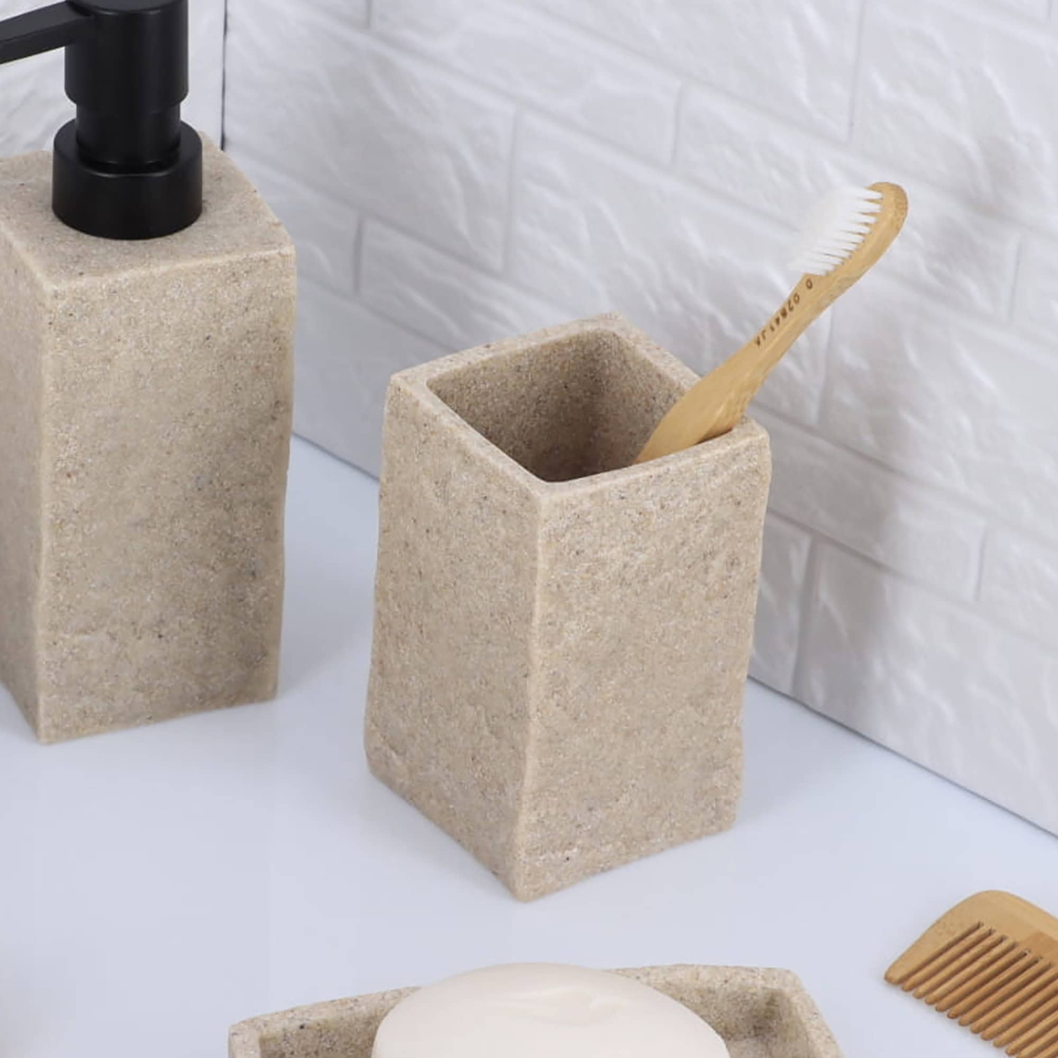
**How far does the camera sit from the toothbrush head @ (841, 226)?**
0.89 m

**How far does the camera sit from the bamboo toothbrush @ (818, 289)?**
0.89 m

**How far does the camera sit from the stone-effect tumbler @ (561, 603)?**
0.91 m

